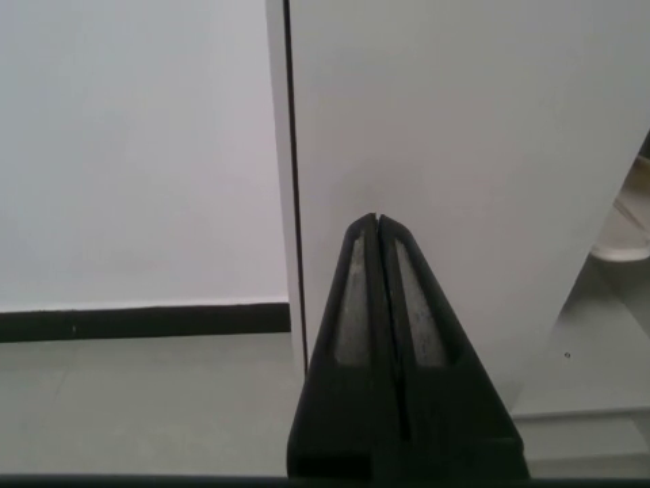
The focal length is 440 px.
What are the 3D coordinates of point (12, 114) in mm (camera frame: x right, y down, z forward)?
(-403, -167, 589)

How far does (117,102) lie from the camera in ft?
1.909

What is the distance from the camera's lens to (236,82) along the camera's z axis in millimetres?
570

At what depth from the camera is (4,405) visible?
2.458ft

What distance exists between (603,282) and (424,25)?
665 millimetres

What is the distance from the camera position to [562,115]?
29.4cm

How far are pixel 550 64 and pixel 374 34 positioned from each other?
11.4 centimetres

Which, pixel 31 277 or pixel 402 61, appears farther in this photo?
pixel 31 277

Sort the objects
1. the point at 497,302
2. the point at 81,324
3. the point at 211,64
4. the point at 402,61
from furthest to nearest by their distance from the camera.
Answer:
the point at 81,324 > the point at 211,64 > the point at 497,302 > the point at 402,61

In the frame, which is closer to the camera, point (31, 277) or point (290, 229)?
point (290, 229)

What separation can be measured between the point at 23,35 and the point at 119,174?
0.629ft

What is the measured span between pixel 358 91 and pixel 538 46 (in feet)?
0.367

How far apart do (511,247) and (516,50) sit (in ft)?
0.529

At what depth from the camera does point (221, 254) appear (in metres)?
0.741

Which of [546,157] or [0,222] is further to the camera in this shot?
[0,222]

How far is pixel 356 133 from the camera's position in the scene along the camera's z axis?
0.948 feet

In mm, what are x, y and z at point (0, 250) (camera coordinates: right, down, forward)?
(-516, 10, 723)

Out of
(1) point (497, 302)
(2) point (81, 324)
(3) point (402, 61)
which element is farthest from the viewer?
(2) point (81, 324)

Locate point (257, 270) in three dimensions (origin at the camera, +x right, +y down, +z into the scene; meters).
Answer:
(-0.114, 0.045, 0.767)

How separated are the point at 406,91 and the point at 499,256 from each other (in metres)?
0.172

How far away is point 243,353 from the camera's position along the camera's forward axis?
2.670 feet

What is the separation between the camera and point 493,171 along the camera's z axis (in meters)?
0.317

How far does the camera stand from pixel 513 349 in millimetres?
457
